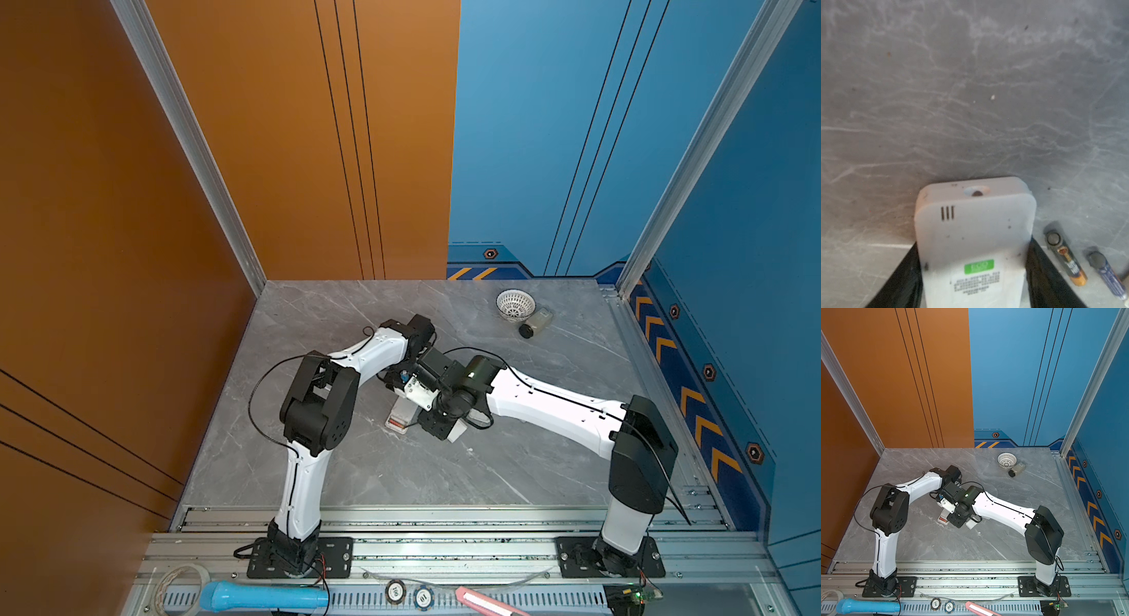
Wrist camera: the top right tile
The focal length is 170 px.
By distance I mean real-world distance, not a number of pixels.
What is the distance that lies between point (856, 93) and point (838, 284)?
0.117 metres

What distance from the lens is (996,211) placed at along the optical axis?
0.250 feet

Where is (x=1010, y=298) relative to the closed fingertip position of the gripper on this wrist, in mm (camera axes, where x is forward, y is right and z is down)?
(6, 21, 29)

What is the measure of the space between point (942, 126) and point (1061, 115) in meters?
0.055

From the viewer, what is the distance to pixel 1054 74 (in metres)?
0.072

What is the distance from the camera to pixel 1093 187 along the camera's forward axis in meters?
0.096

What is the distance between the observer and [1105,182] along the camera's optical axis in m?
0.095

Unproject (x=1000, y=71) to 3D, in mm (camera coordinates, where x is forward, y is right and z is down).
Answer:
(70, 10, -32)

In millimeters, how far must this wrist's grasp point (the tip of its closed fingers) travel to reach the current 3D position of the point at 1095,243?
82

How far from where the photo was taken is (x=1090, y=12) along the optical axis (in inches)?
2.53

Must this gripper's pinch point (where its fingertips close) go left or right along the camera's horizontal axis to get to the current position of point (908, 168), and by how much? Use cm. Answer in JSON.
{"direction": "left", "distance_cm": 3.2}

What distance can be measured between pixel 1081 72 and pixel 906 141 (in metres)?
0.082

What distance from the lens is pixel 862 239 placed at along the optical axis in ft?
0.328

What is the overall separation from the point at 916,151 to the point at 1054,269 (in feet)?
0.254

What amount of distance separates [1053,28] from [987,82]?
31 mm

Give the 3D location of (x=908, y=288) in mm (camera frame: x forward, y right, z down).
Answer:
(69, -26, 49)

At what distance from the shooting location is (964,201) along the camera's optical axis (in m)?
0.073

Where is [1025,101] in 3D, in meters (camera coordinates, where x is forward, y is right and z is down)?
(0.076, 0.022, -0.022)

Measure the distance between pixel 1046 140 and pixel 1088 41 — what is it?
0.133 ft

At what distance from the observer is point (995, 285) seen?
0.094 meters

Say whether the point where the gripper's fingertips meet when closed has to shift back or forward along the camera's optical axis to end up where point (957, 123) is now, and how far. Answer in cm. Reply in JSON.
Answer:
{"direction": "back", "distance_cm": 1.7}

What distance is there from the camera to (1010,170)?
0.089 metres

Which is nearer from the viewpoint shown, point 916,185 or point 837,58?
point 837,58
